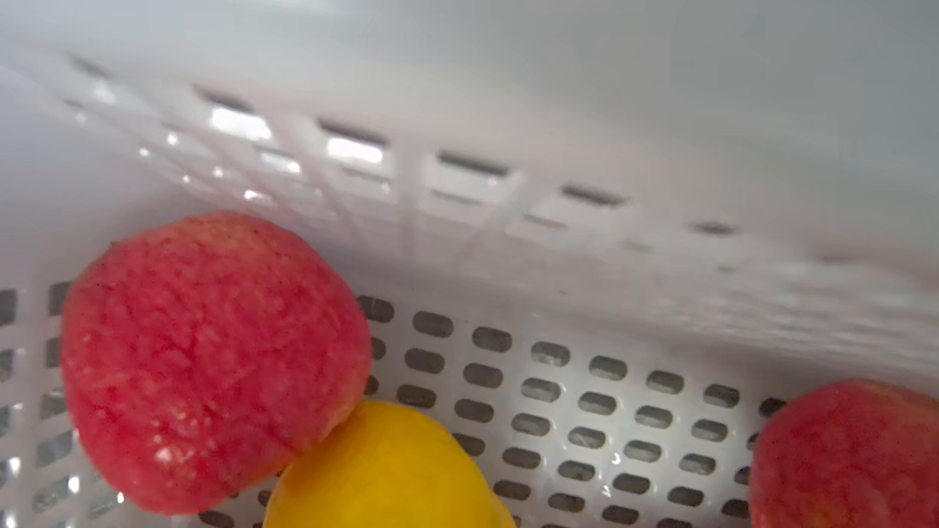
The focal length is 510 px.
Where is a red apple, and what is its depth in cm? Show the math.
Pixel: (212, 365)
Edge pixels: (144, 231), (273, 475)
Span in the image = sqrt((273 - 144)^2 + (475 - 231)^2) = 276 px
Physical span ≈ 4.5 cm
Distance from the camera = focal length * physical span / span in the image = 510 * 4.5 / 276 = 8.3 cm
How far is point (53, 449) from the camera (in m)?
0.106
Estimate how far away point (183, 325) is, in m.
0.081
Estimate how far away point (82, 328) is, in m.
0.083
